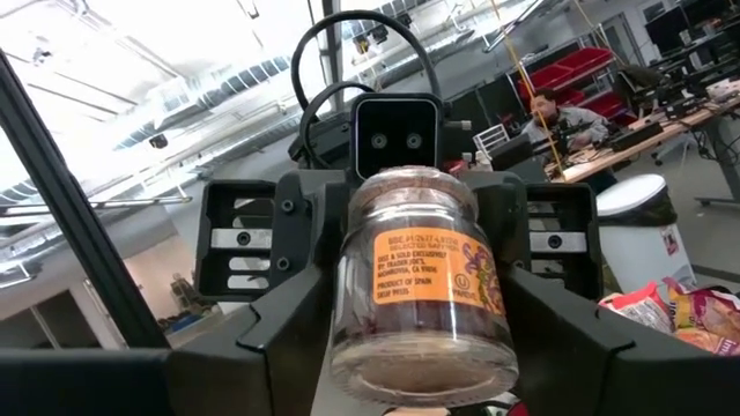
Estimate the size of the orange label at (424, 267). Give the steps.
Real span ≈ 2.8 cm
Edge pixels: (373, 263), (495, 274)
Span in pixels = √((495 - 373)² + (274 - 263)²) = 122 px
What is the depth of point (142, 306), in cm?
52.4
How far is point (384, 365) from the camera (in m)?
0.071
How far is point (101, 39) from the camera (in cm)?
276.4
